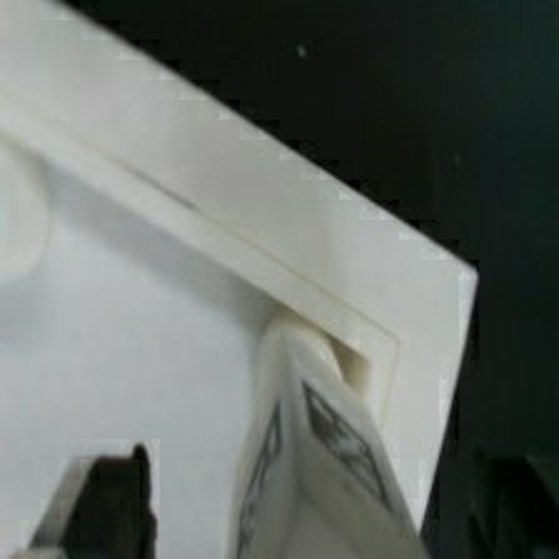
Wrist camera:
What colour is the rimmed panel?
White.

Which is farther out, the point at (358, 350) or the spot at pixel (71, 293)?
the spot at pixel (71, 293)

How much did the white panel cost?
Can't tell from the photo.

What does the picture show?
A pale piece with black-and-white markings sits at the inside corner of a white panel with a raised rim, against a dark background, with dark gripper parts at the bottom edge.

